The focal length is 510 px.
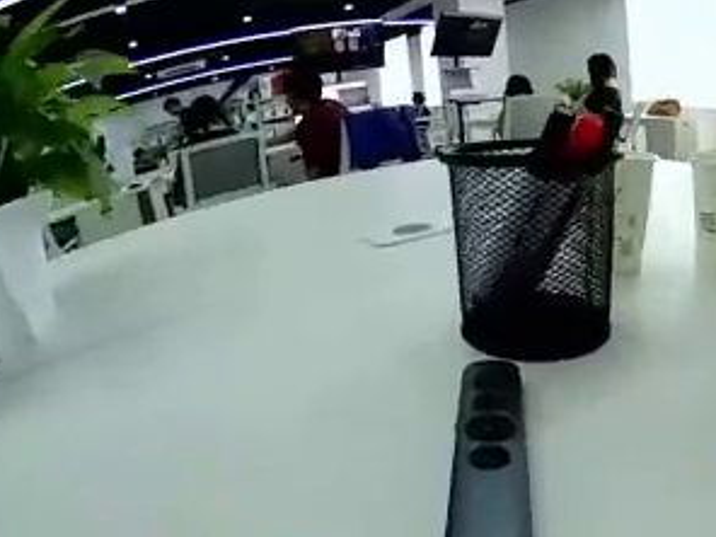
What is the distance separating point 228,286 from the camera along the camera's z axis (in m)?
0.43

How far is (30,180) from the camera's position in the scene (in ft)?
1.28

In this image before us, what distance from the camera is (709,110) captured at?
13.027ft

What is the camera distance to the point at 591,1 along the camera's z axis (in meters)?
4.73

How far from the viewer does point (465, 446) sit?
0.16 metres

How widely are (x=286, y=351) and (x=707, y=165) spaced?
0.30 m

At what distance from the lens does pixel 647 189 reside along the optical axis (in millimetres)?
298

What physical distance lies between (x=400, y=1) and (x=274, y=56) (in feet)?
5.63

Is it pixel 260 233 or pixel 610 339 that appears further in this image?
pixel 260 233

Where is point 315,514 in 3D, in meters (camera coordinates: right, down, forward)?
(-0.016, 0.082, 0.159)

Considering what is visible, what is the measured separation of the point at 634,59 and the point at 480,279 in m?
5.54

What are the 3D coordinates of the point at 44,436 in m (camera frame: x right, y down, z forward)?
(-0.183, 0.082, 0.240)

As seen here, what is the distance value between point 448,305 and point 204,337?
0.532 feet

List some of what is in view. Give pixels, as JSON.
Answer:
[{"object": "mesh pen holder", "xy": [535, 252]}]

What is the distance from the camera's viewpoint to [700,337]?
22.5 centimetres

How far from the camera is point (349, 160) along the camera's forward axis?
7.994 ft

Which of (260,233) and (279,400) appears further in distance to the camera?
(260,233)

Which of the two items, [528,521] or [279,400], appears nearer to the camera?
[528,521]
